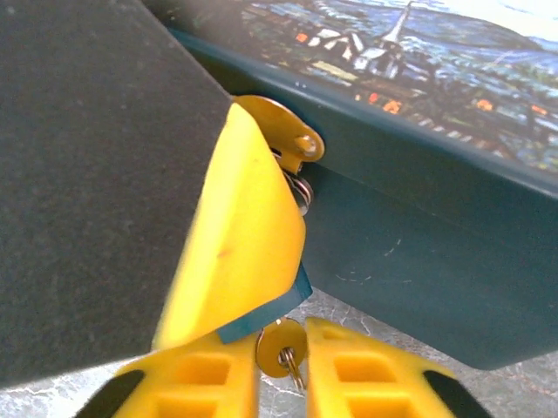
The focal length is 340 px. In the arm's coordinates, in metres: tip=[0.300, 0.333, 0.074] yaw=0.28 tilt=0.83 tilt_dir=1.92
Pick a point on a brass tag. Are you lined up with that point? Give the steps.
Brass tag: pixel (281, 347)
Going straight down, the gripper lands at: (283, 334)
Offset right in the picture ≈ 0.000 m
Offset up in the picture ≈ -0.003 m
Picture right, in the arm's axes = (cos(yaw), sin(yaw)) = (cos(0.28), sin(0.28)) = (0.961, 0.276)
Picture up, in the arm's axes = (-sin(yaw), cos(yaw)) = (-0.276, 0.961)
Move = offset right × picture right + offset up × picture up = 0.000 × (0.961, 0.276) + (-0.003) × (-0.276, 0.961) = (0.001, -0.003) m
Goal = tip + move = (0.300, 0.333) + (0.001, -0.003) = (0.301, 0.330) m
Length of the move = √(0.001² + (-0.003)²) = 0.003 m
Lined up (within 0.02 m)? 0.003 < 0.02, so yes
